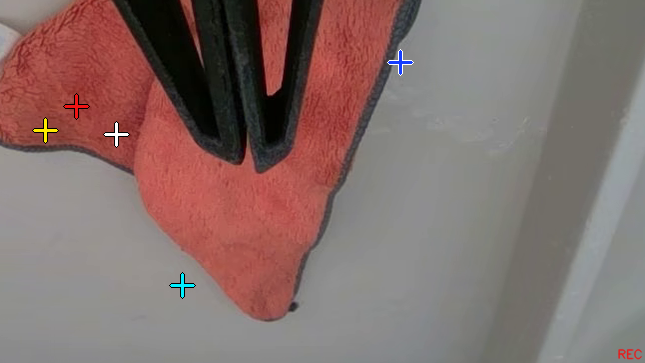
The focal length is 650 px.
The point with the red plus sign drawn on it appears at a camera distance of 28.0 cm.
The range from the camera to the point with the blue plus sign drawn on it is 30.1 cm.
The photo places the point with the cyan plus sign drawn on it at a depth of 36.7 cm.
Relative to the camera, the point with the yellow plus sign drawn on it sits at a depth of 28.3 cm.
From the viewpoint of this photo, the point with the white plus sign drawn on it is 29.3 cm away.
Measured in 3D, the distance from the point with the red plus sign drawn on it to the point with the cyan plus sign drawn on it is 13.0 cm.
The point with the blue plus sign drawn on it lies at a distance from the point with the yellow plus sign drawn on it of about 16.6 cm.
